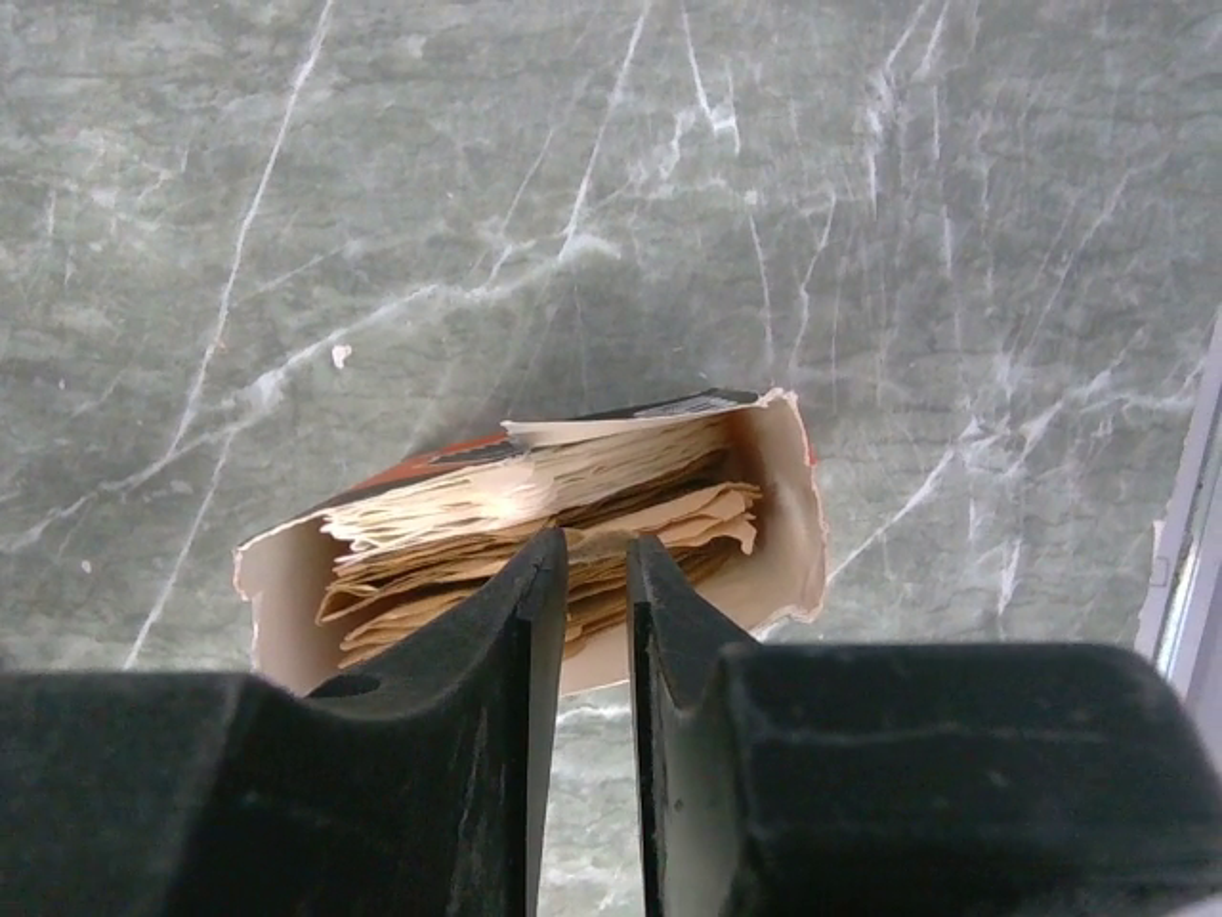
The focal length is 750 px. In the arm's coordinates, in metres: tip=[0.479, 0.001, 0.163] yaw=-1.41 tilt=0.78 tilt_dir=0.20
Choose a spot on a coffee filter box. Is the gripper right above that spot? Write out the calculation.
Coffee filter box: at (707, 472)
Going straight down, the gripper lands at: (619, 498)
Error right in the picture ≈ 0.023 m
Error up in the picture ≈ 0.005 m
Picture right, in the arm's axes = (cos(yaw), sin(yaw)) = (cos(-1.41), sin(-1.41)) = (0.160, -0.987)
Picture up, in the arm's axes = (-sin(yaw), cos(yaw)) = (0.987, 0.160)
Move = error right · picture right + error up · picture up = 0.023 · (0.160, -0.987) + 0.005 · (0.987, 0.160) = (0.009, -0.022) m
Goal = tip + move = (0.479, 0.001) + (0.009, -0.022) = (0.488, -0.021) m
Length of the move = √(0.009² + (-0.022)²) = 0.024 m
Lined up (within 0.02 m)? 0.024 ≥ 0.02, so no
